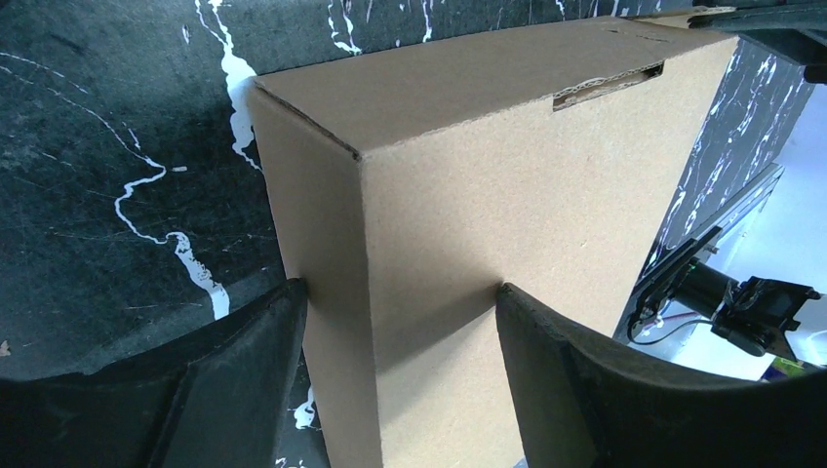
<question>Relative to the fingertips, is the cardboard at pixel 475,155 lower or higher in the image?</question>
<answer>higher</answer>
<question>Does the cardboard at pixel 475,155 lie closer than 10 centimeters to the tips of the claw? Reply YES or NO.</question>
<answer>YES</answer>
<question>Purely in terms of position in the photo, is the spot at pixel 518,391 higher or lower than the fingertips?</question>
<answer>lower</answer>
